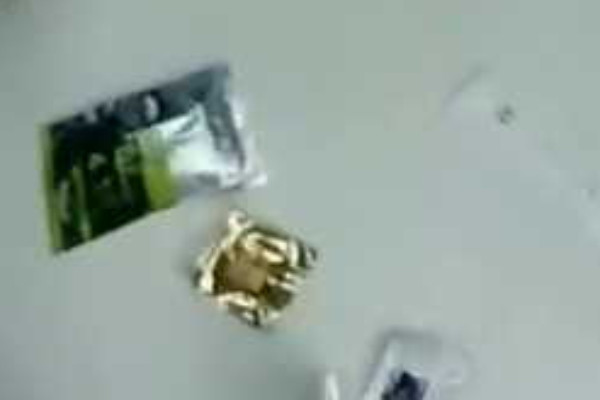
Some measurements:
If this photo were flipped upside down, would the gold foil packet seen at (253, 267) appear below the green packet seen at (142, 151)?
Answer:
no
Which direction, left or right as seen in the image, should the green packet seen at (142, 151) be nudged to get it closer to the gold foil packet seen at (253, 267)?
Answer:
right
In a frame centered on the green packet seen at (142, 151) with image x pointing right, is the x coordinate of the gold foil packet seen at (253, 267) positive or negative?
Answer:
positive
